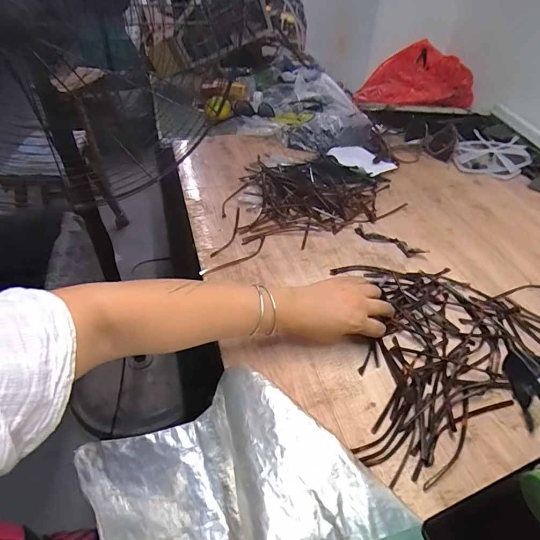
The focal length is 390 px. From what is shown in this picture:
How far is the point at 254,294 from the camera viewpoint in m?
0.43

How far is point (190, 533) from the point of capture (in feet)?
1.47

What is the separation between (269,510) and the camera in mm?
357

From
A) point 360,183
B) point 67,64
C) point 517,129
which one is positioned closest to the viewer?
point 67,64

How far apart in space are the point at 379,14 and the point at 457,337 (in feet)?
3.15

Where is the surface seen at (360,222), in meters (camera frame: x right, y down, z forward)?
(0.165, -0.086, 0.710)

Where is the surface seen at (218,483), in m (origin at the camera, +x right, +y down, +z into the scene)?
(-0.066, 0.274, 0.502)

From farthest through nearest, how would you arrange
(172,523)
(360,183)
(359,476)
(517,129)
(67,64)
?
(517,129)
(360,183)
(67,64)
(172,523)
(359,476)

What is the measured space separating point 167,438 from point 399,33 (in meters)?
1.20

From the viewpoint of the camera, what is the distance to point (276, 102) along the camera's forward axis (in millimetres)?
1078

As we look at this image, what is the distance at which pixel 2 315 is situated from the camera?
0.818ft

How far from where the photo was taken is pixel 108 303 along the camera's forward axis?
0.34 m

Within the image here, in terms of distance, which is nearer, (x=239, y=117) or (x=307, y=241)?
(x=307, y=241)

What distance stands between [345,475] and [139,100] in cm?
219.7

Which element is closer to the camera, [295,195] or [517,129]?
[295,195]

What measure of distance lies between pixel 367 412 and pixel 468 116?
83.5cm

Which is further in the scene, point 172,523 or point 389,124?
point 389,124

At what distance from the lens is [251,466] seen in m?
0.39

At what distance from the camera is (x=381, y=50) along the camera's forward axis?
1143 millimetres

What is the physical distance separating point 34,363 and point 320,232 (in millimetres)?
516

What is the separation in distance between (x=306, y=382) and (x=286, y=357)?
0.04m

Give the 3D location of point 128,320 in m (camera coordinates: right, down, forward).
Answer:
(-0.126, 0.045, 0.349)

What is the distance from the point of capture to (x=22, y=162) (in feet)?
4.45
